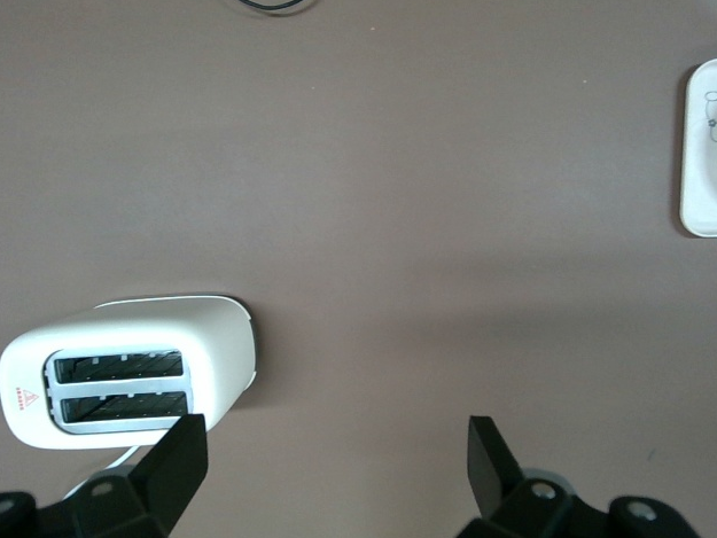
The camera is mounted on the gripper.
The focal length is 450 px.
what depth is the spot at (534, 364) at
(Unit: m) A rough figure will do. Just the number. 0.59
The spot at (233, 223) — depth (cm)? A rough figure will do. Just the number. 58
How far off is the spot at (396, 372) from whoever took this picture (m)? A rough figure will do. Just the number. 0.59
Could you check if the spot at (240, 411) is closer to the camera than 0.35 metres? no
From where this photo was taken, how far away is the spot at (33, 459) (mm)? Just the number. 608
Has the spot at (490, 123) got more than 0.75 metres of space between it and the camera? no
